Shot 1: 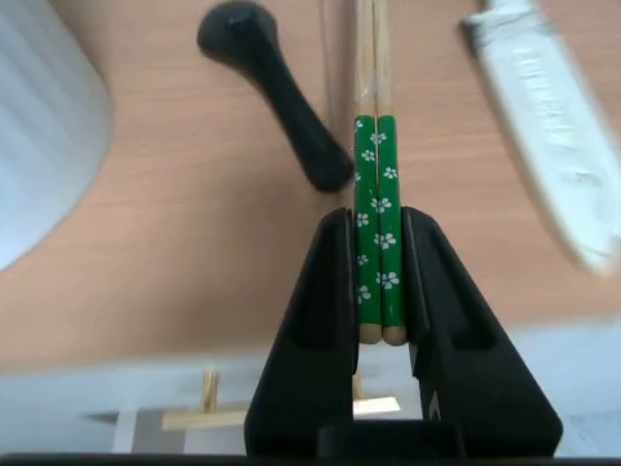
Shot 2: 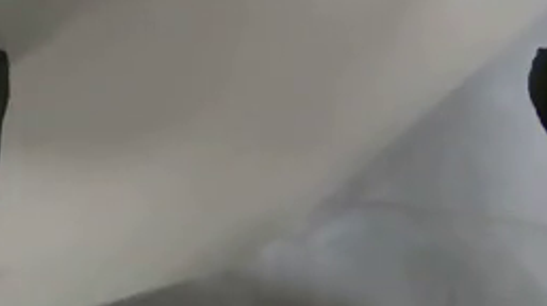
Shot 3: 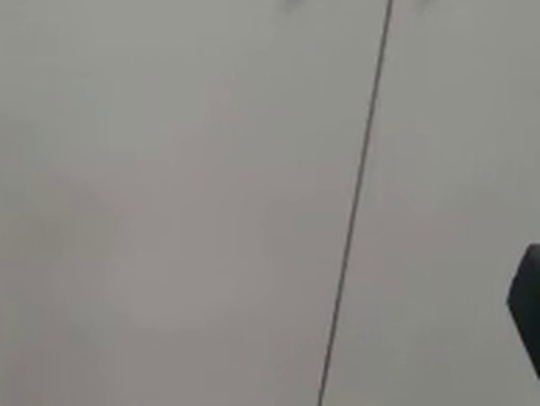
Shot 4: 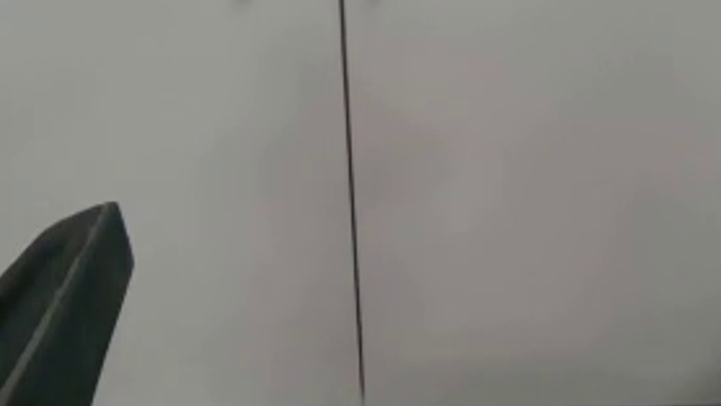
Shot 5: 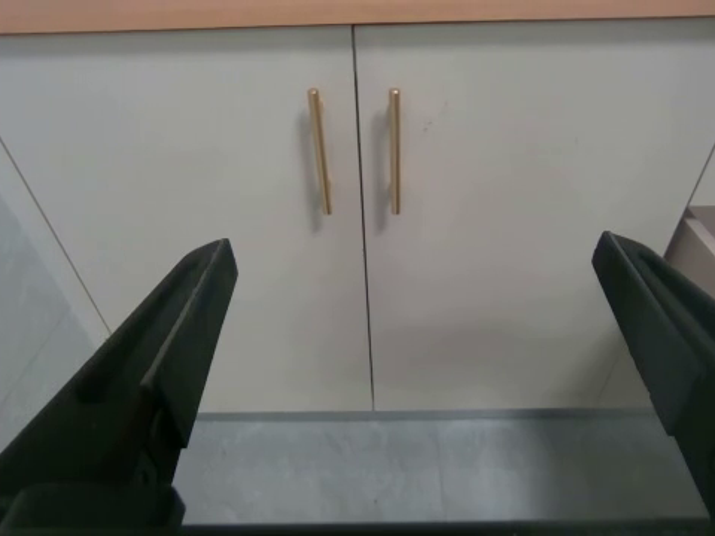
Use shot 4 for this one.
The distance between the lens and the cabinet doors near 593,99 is 56.2 cm.
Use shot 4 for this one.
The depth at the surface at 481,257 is 64.6 cm.
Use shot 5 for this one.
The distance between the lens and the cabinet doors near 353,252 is 62.2 cm.
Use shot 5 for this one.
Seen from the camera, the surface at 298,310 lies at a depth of 69.3 cm.
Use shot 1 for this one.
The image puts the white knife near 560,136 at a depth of 21.4 cm.
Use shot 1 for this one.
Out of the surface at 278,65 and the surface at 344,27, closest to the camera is the surface at 278,65.
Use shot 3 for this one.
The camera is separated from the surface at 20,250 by 63.4 cm.
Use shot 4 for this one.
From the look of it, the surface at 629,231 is 63.1 cm from the camera.
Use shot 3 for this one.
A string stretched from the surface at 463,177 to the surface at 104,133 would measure 25.5 cm.
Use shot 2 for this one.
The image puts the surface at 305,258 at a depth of 71.5 cm.
